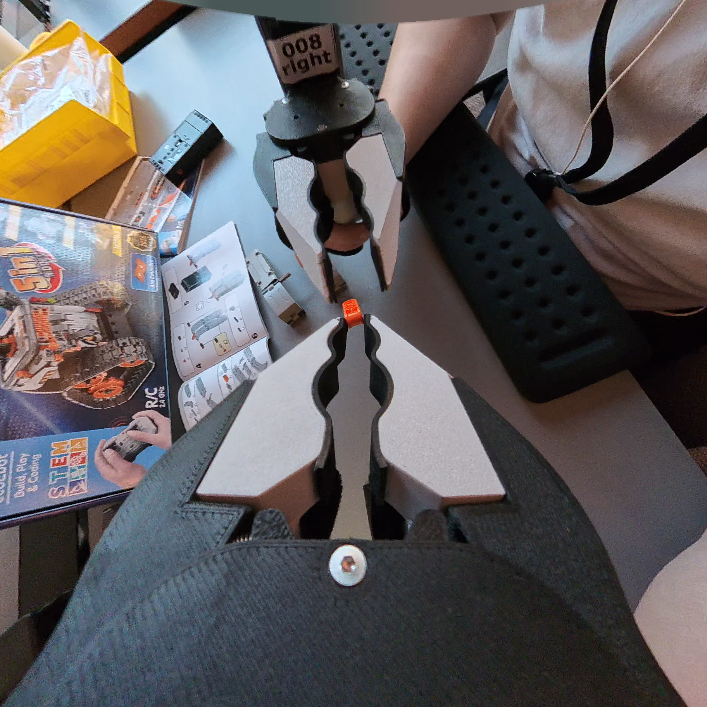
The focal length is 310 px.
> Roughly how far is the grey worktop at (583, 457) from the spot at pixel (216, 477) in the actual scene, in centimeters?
Around 28.0 centimeters.
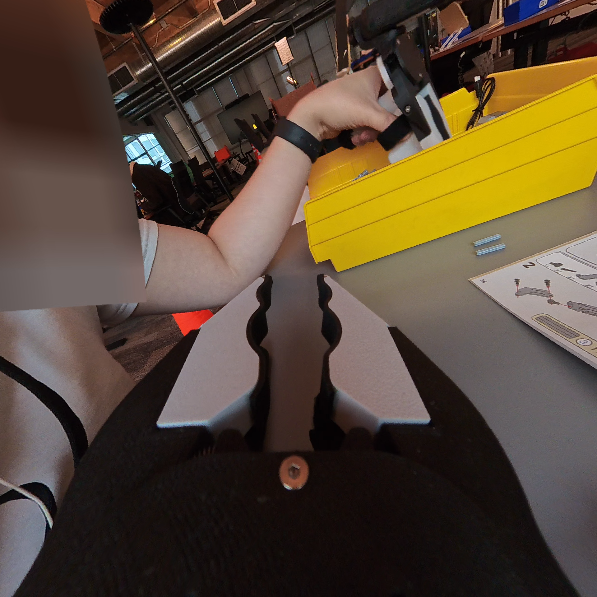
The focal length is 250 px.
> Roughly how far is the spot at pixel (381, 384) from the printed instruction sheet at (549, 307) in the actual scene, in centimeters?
Around 18.2 centimeters.
